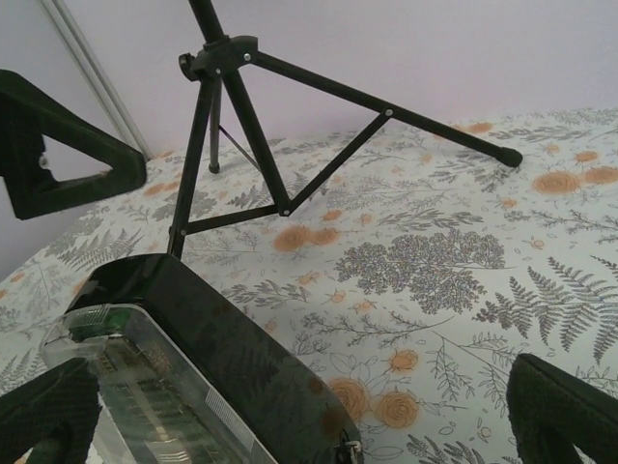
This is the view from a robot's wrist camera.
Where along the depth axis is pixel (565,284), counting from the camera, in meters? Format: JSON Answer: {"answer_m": 0.323}
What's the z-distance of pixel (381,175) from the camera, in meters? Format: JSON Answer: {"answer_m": 0.532}
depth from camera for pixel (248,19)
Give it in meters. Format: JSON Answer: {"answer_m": 0.611}
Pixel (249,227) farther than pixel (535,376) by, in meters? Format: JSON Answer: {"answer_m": 0.447}
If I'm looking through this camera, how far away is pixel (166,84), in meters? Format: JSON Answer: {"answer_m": 0.759}
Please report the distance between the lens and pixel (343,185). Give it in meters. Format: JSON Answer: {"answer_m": 0.545}
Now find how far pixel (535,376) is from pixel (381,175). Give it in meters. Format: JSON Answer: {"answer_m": 0.461}
